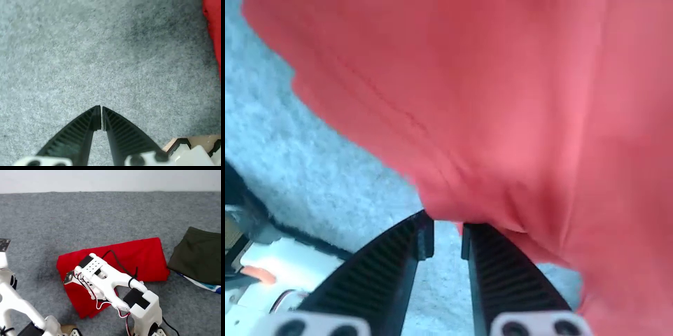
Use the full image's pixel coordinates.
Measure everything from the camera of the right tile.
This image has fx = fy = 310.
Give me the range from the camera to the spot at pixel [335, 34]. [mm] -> The depth is 95 millimetres.
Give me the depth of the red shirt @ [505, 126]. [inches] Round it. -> I'd say 4 inches.
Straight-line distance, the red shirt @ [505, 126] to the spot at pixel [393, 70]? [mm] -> That's roughly 40 millimetres.
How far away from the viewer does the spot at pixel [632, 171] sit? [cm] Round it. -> 11 centimetres or so.
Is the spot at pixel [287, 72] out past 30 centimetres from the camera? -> No.
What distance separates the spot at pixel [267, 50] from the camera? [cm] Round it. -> Approximately 11 centimetres.
